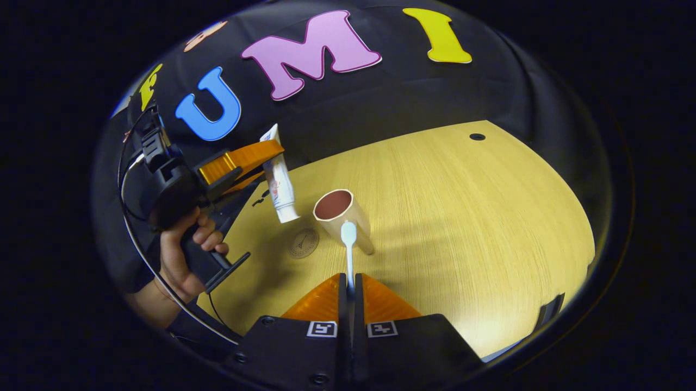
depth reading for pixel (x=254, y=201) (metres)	0.70
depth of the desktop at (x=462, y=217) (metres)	0.27
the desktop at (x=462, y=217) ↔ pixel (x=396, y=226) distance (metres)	0.13
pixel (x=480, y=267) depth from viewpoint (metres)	0.19
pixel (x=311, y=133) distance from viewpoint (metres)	0.56
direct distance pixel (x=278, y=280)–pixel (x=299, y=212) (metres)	0.23
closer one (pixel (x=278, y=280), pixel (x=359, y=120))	pixel (x=278, y=280)
